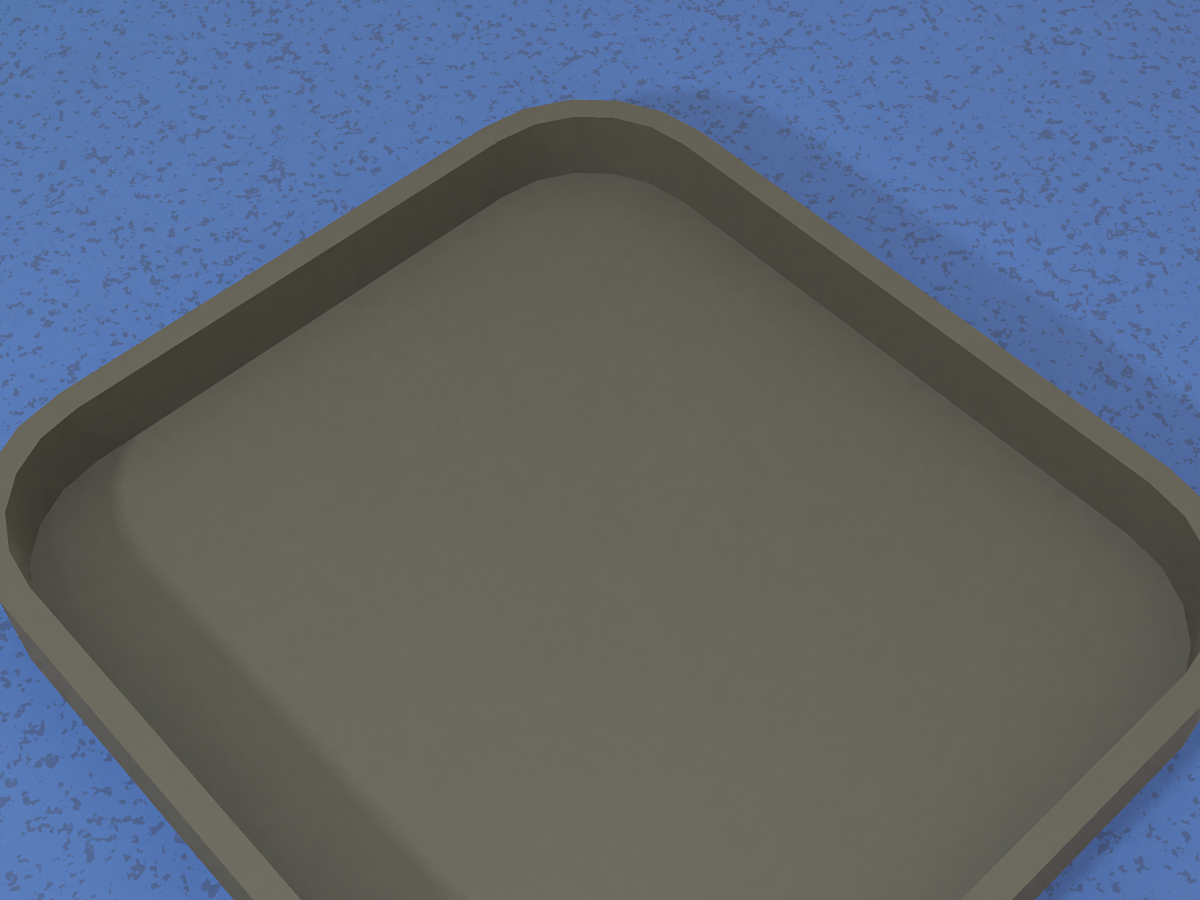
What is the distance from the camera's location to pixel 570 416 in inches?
13.03

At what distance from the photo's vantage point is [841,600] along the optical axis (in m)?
0.307

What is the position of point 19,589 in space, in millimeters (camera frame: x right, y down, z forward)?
(-96, 23, 290)

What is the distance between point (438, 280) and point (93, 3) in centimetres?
12.4

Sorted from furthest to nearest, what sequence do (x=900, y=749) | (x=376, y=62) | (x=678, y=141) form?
(x=376, y=62) > (x=678, y=141) > (x=900, y=749)

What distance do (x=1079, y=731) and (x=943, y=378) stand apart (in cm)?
7.3

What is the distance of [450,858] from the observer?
0.278 m

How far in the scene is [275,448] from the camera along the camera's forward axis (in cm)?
32.7

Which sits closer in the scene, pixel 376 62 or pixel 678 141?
pixel 678 141

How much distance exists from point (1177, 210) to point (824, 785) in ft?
0.515

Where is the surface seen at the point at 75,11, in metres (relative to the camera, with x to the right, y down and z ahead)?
(-0.122, -0.102, 0.406)

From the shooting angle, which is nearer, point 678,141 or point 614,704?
point 614,704

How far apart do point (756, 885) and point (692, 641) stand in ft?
0.148

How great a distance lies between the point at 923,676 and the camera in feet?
0.976

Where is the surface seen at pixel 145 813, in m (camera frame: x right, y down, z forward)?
(-0.074, 0.059, 0.286)

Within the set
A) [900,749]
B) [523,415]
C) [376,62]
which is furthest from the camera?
[376,62]

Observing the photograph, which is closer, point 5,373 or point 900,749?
point 900,749

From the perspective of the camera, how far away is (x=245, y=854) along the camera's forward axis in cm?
26.2

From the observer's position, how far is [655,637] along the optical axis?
0.302 metres

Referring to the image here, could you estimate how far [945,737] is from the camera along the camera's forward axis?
0.291 m

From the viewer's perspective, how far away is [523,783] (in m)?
0.286

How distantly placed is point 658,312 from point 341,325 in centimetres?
6.3

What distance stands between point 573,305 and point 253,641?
0.094 meters
